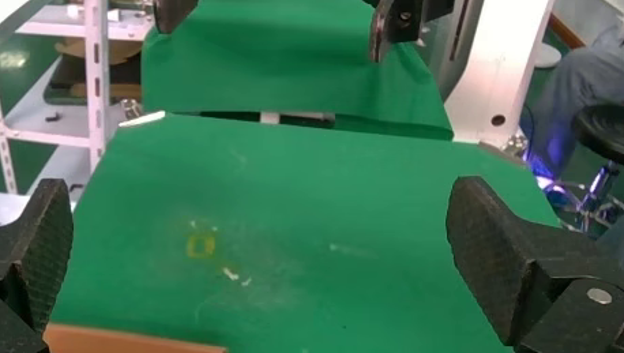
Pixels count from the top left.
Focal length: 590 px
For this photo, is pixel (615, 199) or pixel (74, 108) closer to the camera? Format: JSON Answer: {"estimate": "pixel (74, 108)"}
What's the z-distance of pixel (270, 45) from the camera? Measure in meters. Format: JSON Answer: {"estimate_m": 1.37}
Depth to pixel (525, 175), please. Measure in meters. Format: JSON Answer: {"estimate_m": 0.89}
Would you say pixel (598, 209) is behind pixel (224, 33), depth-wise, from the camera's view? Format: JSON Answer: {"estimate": true}
